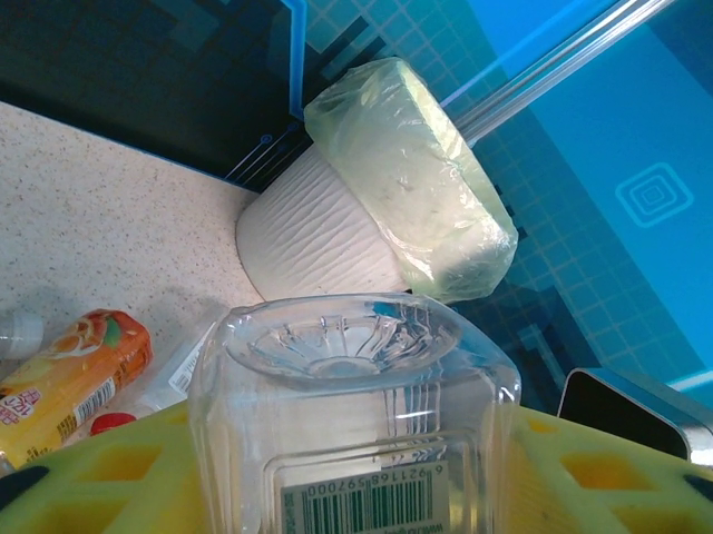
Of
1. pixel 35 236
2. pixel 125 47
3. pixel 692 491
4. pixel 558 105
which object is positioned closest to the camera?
pixel 692 491

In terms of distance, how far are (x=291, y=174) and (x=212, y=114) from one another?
126 millimetres

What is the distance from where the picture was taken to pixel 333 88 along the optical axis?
519 mm

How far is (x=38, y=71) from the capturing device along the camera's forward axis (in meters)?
0.42

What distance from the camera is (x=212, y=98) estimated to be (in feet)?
1.73

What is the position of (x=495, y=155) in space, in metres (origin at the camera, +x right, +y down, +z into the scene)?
(0.240, -0.192, 0.746)

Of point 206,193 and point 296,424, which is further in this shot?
point 206,193

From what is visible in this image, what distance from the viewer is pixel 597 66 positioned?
672 millimetres

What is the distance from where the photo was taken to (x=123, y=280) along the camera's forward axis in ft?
1.38

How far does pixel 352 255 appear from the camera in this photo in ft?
1.66

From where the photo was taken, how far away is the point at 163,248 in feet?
1.58

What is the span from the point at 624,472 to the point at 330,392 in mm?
49

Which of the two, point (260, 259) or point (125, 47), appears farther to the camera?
point (260, 259)

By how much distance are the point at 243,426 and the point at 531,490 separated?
0.05 m

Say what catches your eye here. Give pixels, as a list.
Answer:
- square bottle (347, 368)

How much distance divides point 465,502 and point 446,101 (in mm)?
720

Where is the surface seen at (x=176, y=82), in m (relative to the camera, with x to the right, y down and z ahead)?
(-0.204, -0.208, 0.488)

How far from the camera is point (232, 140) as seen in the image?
602mm
